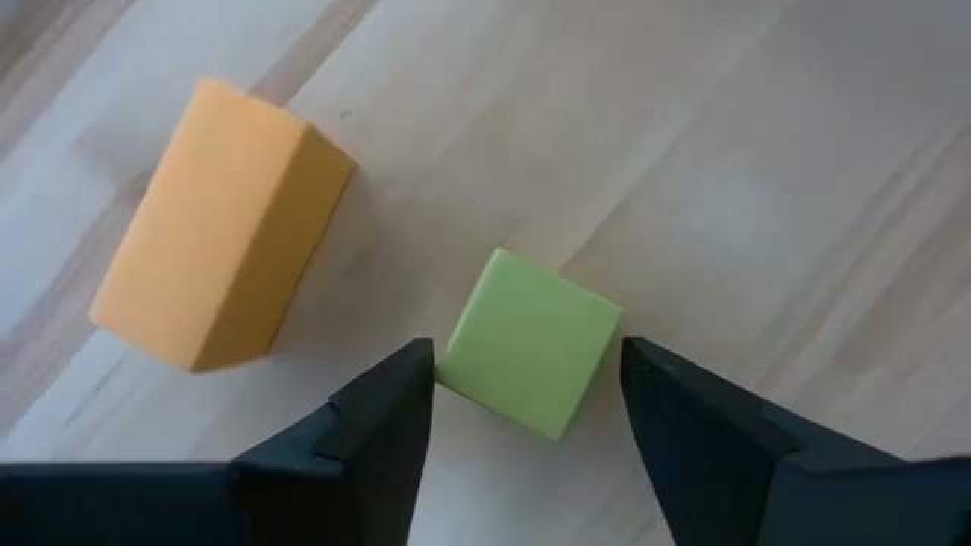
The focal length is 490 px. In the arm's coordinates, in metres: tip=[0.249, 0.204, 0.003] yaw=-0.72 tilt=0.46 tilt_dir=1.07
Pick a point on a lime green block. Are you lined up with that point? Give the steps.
Lime green block: pixel (537, 325)
Going straight down, the gripper lands at: (534, 363)
Offset right in the image ≈ 0.002 m
Offset up in the image ≈ 0.008 m
Image right, in the arm's axes = (cos(yaw), sin(yaw)) = (cos(-0.72), sin(-0.72)) = (0.752, -0.659)
Image up, in the arm's axes = (-sin(yaw), cos(yaw)) = (0.659, 0.752)
Move = offset right * image right + offset up * image up = 0.002 * (0.752, -0.659) + 0.008 * (0.659, 0.752) = (0.007, 0.005) m
Goal = tip + move = (0.249, 0.204) + (0.007, 0.005) = (0.256, 0.209) m
Distance to move = sqrt(0.007^2 + 0.005^2) = 0.009 m
Lined up (within 0.02 m)? 0.009 < 0.02, so yes
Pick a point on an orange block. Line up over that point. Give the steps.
Orange block: pixel (237, 205)
Going straight down, the gripper lands at: (534, 363)
Offset right in the image ≈ -0.063 m
Offset up in the image ≈ 0.035 m
Image right, in the arm's axes = (cos(yaw), sin(yaw)) = (cos(-0.72), sin(-0.72)) = (0.752, -0.659)
Image up, in the arm's axes = (-sin(yaw), cos(yaw)) = (0.659, 0.752)
Move = offset right * image right + offset up * image up = -0.063 * (0.752, -0.659) + 0.035 * (0.659, 0.752) = (-0.024, 0.068) m
Goal = tip + move = (0.249, 0.204) + (-0.024, 0.068) = (0.225, 0.272) m
Distance to move = sqrt((-0.024)^2 + 0.068^2) = 0.072 m
Lined up before the move (within 0.02 m)? 0.072 >= 0.02, so no
